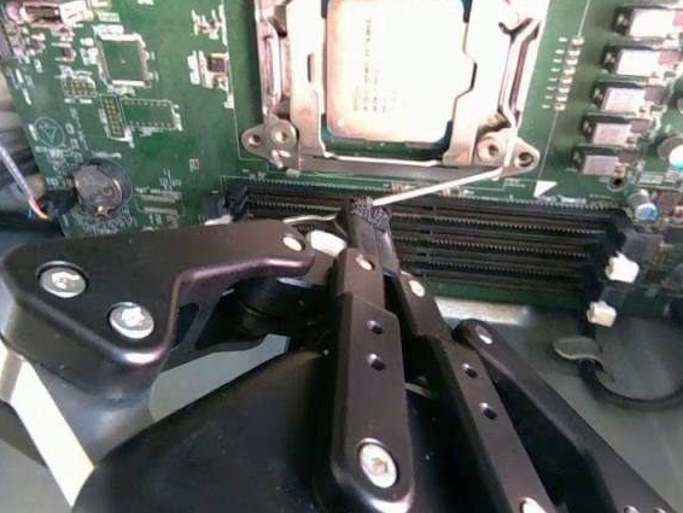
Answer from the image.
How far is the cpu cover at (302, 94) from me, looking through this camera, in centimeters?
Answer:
15.4 cm
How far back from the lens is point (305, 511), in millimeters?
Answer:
61 mm
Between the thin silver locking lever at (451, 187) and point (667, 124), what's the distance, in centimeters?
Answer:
6.7 cm
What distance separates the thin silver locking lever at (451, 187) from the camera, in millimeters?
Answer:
172 mm
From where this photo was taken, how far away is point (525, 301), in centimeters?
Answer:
19.8 cm
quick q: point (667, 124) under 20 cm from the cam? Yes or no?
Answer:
yes
